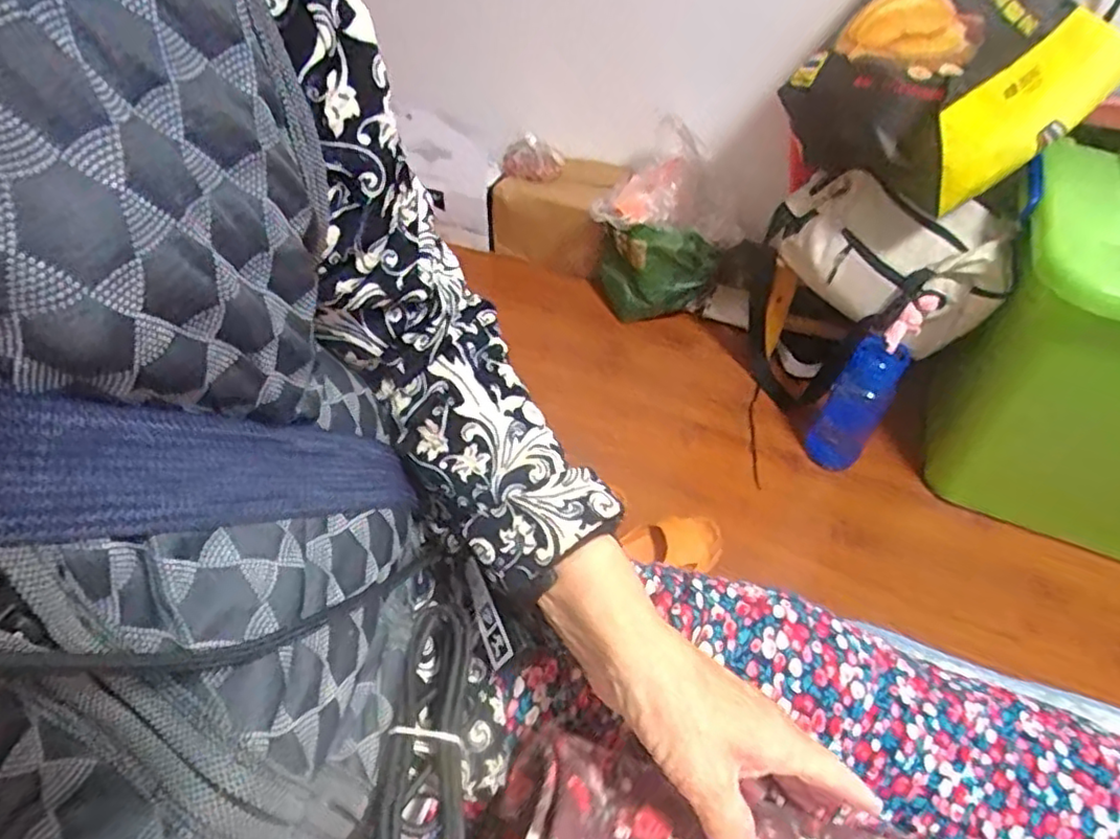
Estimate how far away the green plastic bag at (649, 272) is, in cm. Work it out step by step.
Opposite edges: (595, 272), (717, 272)
Physical size ≈ 26.4 cm
Size in the image = 717 - 595 = 122 px
Focal length ≈ 680 px
Depth = focal length * physical size / size in the image = 680 * 26.4 / 122 = 147.1 cm
